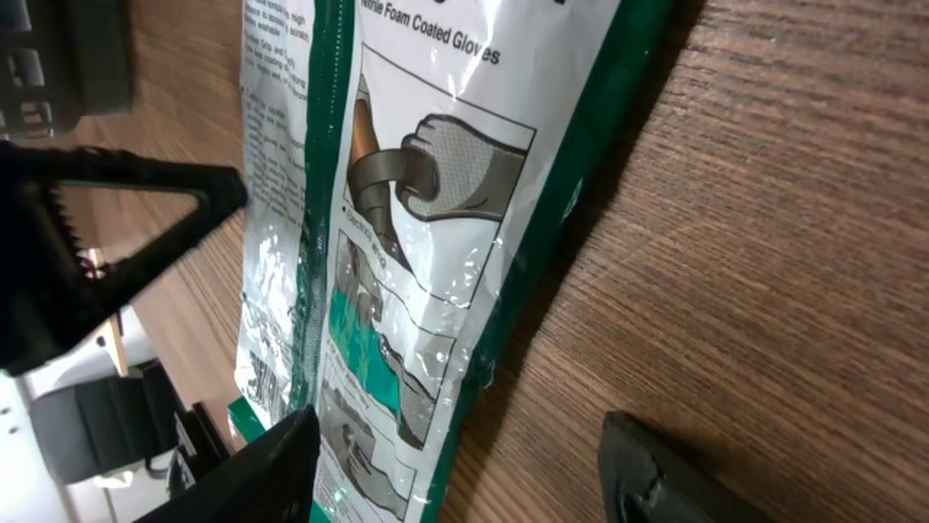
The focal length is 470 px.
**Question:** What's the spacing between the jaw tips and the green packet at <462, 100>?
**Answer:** 6.4 centimetres

